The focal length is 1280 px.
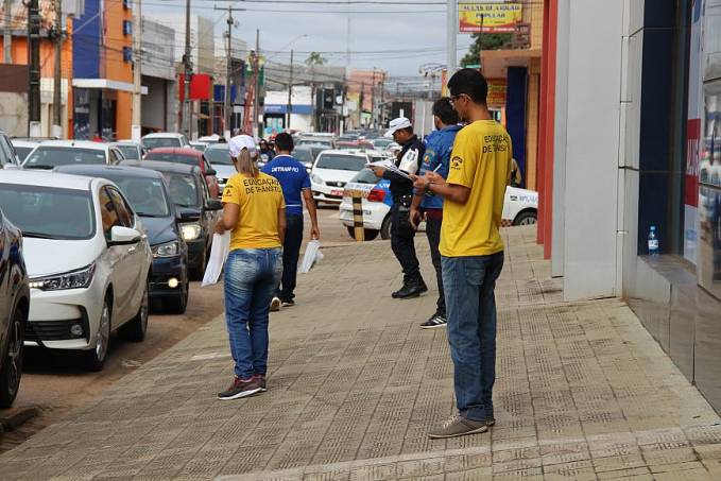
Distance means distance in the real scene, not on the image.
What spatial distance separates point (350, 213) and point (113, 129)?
5268 cm

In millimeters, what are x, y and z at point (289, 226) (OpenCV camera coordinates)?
(-768, -149, 13766)

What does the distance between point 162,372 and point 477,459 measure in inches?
189

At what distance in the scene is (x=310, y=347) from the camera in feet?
36.0

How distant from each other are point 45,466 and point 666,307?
14.0 ft

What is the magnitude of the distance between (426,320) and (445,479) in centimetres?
580

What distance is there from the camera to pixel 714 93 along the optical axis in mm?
7328

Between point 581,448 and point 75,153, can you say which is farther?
point 75,153

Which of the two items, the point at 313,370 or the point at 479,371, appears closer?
the point at 479,371

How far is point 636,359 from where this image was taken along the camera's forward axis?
340 inches

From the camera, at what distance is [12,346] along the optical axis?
8.75 meters

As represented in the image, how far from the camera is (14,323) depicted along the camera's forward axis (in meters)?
8.65

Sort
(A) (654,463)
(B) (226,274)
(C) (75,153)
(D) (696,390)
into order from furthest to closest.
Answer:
(C) (75,153) → (B) (226,274) → (D) (696,390) → (A) (654,463)

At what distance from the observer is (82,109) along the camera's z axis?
68500 millimetres

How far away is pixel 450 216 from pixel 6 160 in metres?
16.8

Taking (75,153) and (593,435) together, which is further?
(75,153)

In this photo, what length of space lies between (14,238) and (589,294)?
5.40m

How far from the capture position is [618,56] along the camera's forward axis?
11.7m

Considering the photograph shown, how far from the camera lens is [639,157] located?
35.7 ft

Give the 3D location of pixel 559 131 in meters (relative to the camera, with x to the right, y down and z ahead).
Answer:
(2.10, -1.16, 13.48)

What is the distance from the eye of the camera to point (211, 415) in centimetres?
836

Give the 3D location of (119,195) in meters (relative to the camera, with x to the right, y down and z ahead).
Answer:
(-2.43, -0.45, 12.87)

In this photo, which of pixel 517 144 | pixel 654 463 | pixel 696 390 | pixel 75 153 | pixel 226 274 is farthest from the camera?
pixel 517 144
